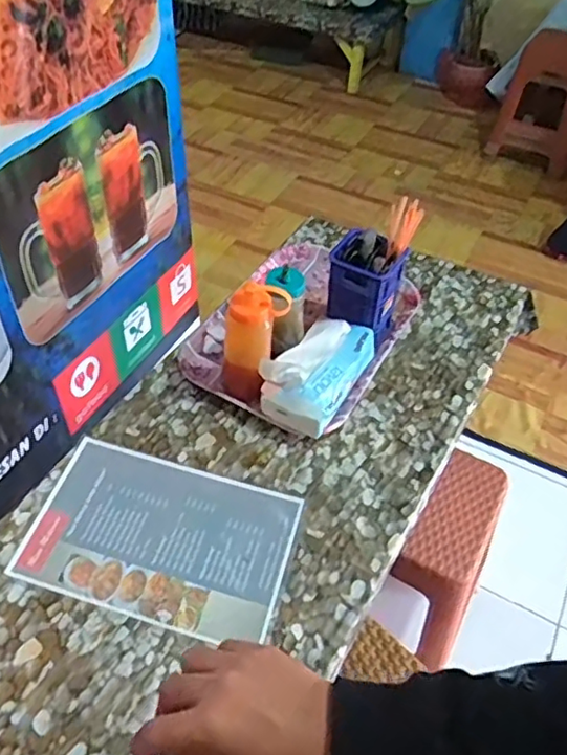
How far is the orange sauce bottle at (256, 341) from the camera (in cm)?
95.2
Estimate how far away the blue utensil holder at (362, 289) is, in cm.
105.5
